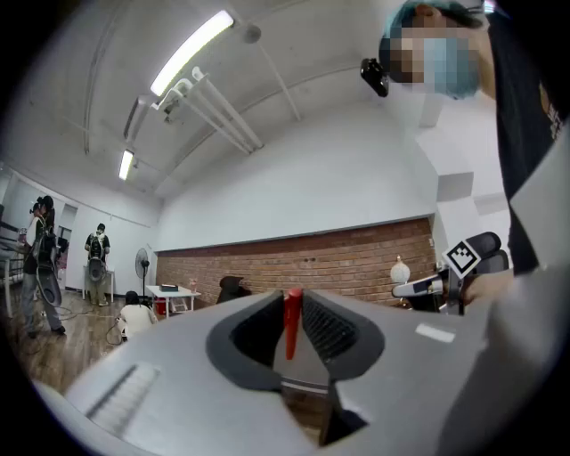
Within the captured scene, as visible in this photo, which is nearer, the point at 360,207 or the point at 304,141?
the point at 360,207

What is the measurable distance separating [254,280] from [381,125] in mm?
2184

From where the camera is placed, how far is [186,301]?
1426 millimetres

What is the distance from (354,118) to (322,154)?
0.66 metres

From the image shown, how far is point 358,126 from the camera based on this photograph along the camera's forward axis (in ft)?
3.84

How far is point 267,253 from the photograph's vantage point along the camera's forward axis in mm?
1388

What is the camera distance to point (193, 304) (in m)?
1.67

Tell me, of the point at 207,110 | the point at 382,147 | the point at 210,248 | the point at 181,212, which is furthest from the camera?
the point at 181,212

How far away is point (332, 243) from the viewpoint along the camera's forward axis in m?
1.14

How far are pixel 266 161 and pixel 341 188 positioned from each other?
99.8 centimetres

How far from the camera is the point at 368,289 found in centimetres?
91.9

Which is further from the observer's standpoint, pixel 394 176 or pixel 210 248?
pixel 210 248

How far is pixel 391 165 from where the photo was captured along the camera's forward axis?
0.94 metres

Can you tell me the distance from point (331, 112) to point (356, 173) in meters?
1.04

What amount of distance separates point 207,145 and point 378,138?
2.46m

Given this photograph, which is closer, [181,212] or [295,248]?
[295,248]

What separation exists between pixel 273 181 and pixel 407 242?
141.0 cm

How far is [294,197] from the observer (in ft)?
4.17

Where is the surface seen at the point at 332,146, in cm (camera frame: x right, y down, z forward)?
(47.0, -83.2, 123.8)

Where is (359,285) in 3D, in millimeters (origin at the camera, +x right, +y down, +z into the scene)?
(580, 481, 956)

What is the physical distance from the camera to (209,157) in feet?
6.92

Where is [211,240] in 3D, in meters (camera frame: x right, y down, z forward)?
(-1.010, 0.185, 1.636)

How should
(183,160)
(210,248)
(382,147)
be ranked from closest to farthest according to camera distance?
(382,147) → (210,248) → (183,160)
